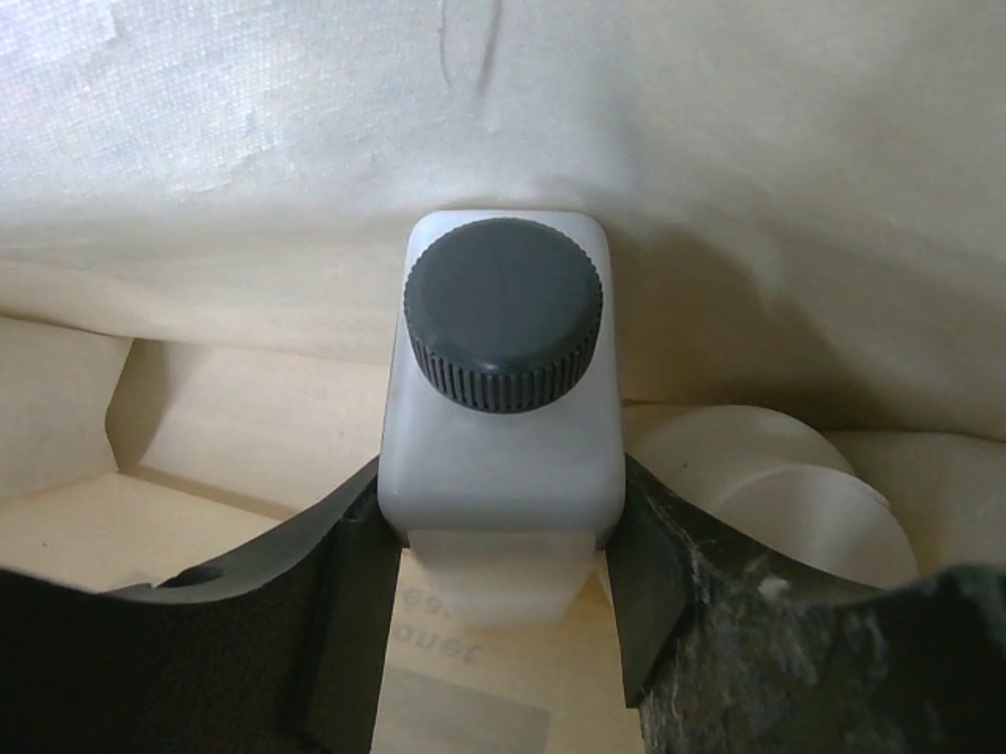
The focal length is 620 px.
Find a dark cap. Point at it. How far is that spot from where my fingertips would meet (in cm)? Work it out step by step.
Where the fingertips would meet: at (505, 461), depth ≈ 14.9 cm
Dark cap: at (499, 393), depth ≈ 9.6 cm
Ahead = object depth - fingertip depth = 9.6 - 14.9 = -5.3 cm
Right of the fingertips ≈ -0.1 cm
Down from the fingertips ≈ -1.7 cm
Distance = √(ahead² + right² + down²) = √((-5.3)² + (-0.1)² + (-1.7)²) = 5.6 cm
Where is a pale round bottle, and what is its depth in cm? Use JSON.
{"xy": [785, 503], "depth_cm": 12.4}
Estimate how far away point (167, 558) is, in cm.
24.1
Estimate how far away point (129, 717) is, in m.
0.05
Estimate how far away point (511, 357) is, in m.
0.09
